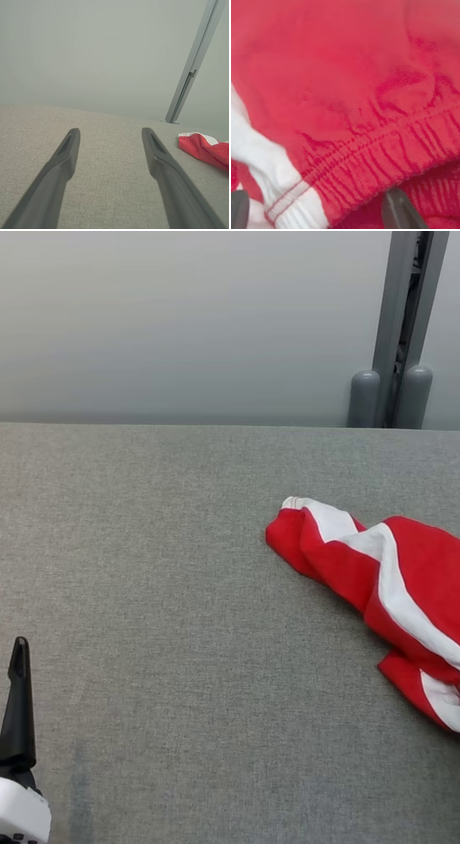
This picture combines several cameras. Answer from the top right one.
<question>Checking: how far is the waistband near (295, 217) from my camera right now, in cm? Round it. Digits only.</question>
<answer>9</answer>
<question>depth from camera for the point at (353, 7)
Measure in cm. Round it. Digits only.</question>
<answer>13</answer>
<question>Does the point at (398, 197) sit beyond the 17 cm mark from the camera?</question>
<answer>no</answer>
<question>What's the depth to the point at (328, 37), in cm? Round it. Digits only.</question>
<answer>12</answer>
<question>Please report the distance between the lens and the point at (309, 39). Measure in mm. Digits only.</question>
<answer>123</answer>
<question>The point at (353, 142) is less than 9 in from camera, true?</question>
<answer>yes</answer>
